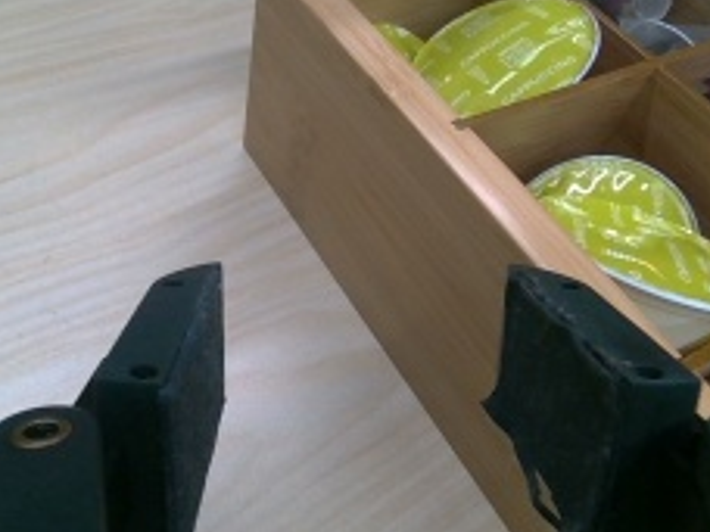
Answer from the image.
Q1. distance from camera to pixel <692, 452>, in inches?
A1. I'd estimate 2.9 in.

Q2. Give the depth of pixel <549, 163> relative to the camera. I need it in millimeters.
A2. Roughly 191 mm from the viewpoint.

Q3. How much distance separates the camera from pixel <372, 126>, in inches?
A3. Estimated at 6.8 in.

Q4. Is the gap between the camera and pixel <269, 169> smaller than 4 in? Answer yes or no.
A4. No.

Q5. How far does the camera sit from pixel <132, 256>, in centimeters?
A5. Close to 20.8 cm.

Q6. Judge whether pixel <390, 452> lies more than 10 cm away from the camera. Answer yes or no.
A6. Yes.

